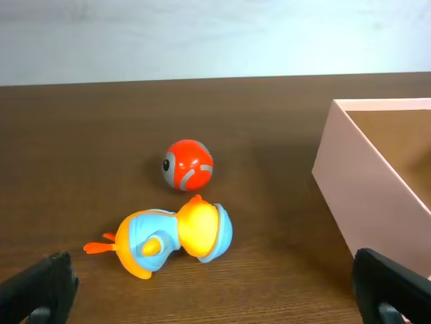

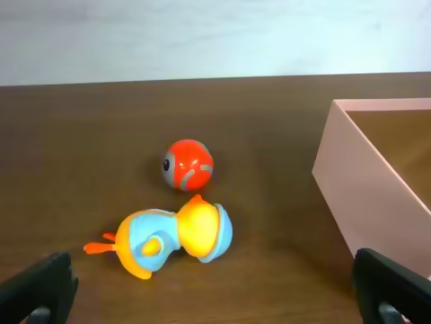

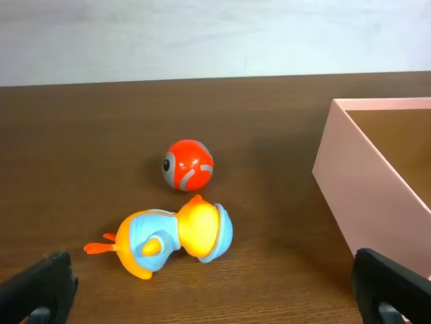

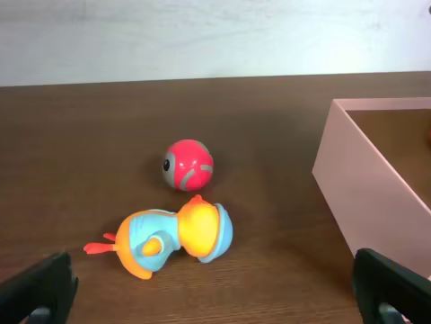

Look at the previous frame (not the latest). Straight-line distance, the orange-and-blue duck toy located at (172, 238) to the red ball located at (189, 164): 9.2 cm.
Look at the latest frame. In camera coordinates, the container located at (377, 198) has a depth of 23.8 cm.
